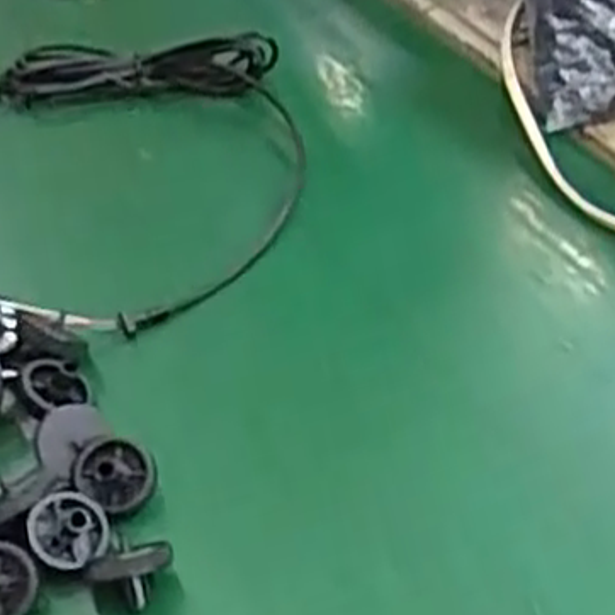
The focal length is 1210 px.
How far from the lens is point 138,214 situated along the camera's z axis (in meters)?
0.550

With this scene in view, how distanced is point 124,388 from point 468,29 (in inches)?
10.33

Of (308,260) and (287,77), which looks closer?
(308,260)

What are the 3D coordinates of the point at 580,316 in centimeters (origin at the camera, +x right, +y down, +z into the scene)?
(9.5, 0.3, 41.7)

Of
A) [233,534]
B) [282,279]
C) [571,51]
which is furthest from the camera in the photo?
[571,51]

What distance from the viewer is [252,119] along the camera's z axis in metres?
0.528

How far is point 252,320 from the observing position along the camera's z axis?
43.1 cm

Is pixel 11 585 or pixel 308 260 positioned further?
pixel 308 260

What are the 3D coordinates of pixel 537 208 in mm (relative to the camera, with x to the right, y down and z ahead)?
(89, -38, 464)

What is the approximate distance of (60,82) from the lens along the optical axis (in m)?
0.540

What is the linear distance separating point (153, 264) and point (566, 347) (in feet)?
0.749

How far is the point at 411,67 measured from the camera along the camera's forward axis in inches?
22.96

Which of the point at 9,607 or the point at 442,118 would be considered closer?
the point at 9,607

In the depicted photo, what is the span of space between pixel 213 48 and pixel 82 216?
0.308 ft

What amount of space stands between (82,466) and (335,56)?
277 millimetres

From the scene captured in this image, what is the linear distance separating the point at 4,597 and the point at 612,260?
24.6 cm

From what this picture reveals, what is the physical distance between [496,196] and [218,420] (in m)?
0.150

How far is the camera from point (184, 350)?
0.427 metres

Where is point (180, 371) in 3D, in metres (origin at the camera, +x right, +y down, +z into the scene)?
(-0.044, 0.022, 0.425)

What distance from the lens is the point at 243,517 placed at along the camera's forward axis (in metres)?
0.404

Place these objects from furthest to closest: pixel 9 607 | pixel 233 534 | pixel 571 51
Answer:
pixel 571 51 > pixel 233 534 > pixel 9 607

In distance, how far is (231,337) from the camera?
0.430 metres

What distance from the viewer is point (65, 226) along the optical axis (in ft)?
1.807
